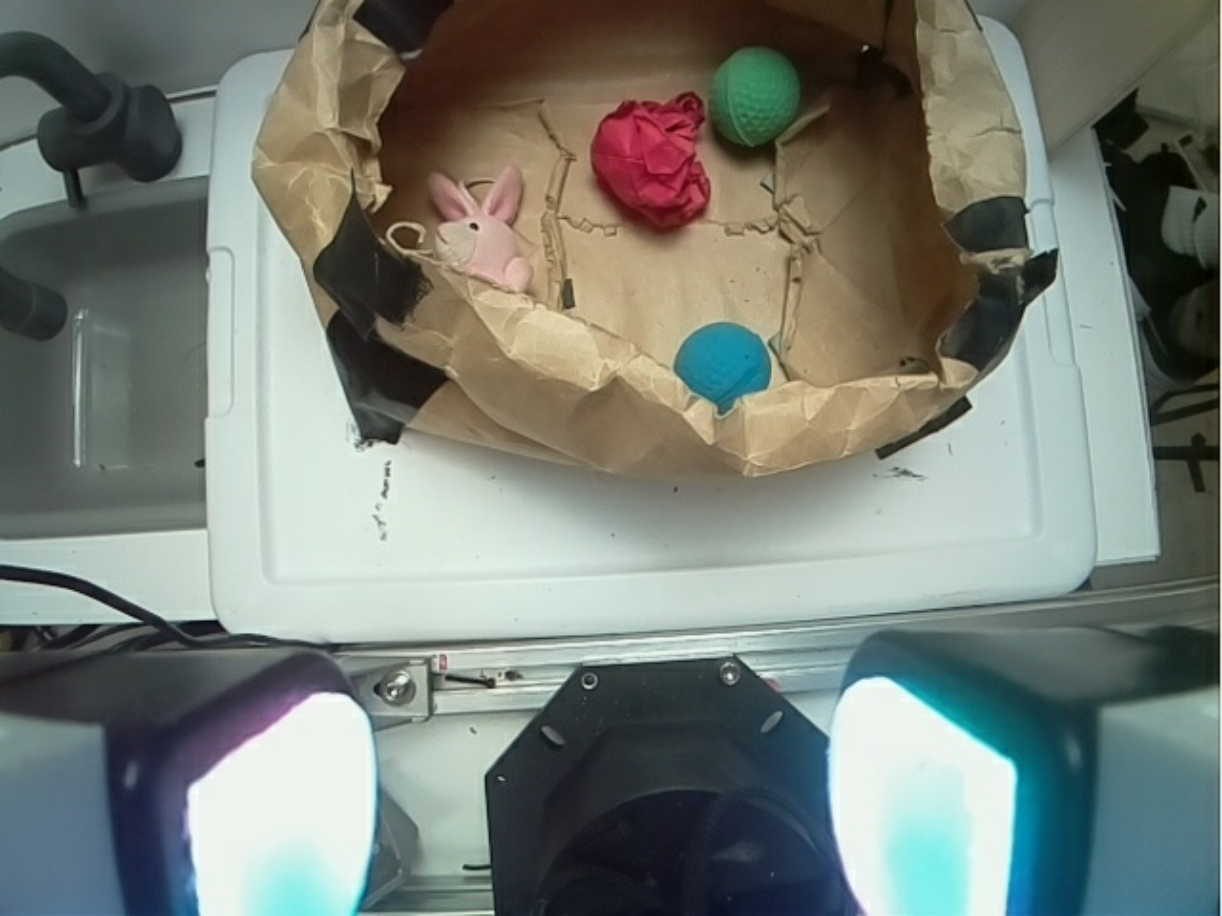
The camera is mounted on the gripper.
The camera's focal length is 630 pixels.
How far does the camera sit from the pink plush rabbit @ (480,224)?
27.2 cm
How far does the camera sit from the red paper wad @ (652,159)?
26.1 cm
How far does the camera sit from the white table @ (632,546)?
29.3 cm
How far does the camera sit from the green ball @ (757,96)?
27.0 cm
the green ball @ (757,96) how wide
4.3 cm
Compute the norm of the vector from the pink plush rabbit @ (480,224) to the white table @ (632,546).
15.9 cm
